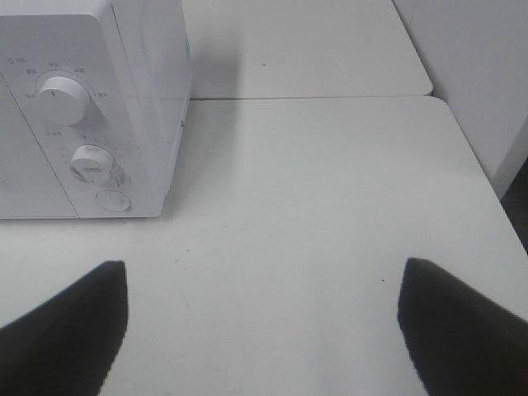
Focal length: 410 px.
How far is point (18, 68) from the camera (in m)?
0.33
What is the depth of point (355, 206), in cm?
49.5
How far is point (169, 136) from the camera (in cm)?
50.0
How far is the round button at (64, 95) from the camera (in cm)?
35.7
